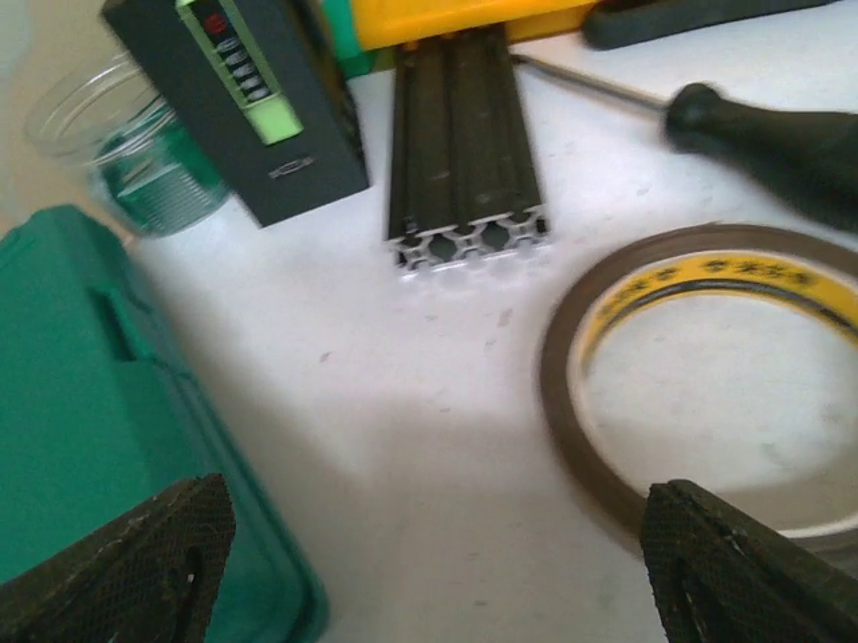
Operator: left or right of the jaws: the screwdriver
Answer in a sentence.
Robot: To grasp the screwdriver, the jaws have to slide right.
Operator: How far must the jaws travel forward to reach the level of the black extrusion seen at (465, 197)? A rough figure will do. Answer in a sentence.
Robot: The fingertips would draw even with the black extrusion seen at (465, 197) after a forward move of 12 cm.
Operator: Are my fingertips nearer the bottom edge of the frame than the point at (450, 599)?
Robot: No.
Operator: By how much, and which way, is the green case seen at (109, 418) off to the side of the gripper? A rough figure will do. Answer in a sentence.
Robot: For the fingers to line up with the green case seen at (109, 418), the hand should shift 9 cm to the left.
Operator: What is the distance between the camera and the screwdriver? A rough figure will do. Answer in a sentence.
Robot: The camera sees the screwdriver at a depth of 16 cm.
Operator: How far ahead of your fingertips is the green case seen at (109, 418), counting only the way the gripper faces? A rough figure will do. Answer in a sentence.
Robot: The forward offset of the green case seen at (109, 418) from the gripper's fingertips along the approach axis is 5 cm.
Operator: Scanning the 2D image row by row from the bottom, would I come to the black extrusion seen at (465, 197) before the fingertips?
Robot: No.
